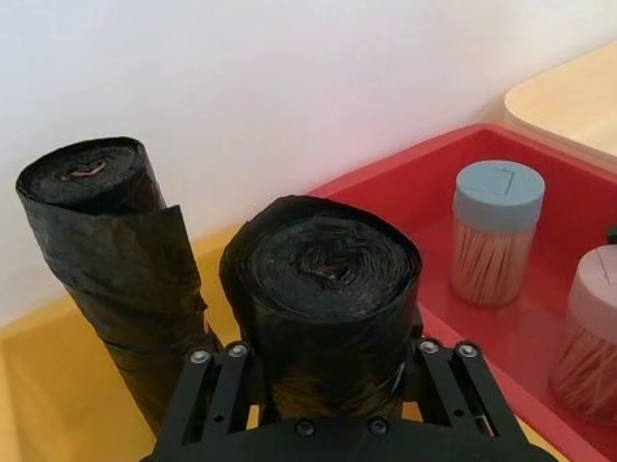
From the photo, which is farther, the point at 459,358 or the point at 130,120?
the point at 130,120

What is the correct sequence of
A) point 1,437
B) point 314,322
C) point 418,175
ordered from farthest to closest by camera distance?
point 418,175 → point 1,437 → point 314,322

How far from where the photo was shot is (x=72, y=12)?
22.0 cm

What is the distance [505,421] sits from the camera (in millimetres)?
130

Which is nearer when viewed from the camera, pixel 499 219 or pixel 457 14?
pixel 499 219

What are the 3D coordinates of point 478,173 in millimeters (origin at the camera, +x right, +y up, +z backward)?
(102, 35, -307)

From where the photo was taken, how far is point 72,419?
11.35 inches

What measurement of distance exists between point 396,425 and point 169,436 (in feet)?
0.185

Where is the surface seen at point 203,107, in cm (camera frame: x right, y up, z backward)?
(-5.5, 6.5, -27.3)

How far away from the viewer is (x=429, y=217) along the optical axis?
39.9cm

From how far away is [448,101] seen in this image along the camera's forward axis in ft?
1.281

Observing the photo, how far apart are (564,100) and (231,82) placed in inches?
12.72

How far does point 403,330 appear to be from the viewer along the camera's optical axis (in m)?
0.140

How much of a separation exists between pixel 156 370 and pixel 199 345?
0.021 m

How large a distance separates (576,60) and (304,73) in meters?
0.281

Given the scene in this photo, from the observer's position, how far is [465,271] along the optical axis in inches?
12.63

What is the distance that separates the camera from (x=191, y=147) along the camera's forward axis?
10.88 inches

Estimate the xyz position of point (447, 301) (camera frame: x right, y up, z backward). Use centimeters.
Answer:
(9.3, -4.7, -33.9)

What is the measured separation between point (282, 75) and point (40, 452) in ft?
0.755

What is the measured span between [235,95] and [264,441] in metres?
0.209

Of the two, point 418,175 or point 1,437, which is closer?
point 1,437

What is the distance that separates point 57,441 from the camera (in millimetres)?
270

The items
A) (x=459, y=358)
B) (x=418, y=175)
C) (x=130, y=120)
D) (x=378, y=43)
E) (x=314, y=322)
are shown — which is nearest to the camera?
(x=314, y=322)
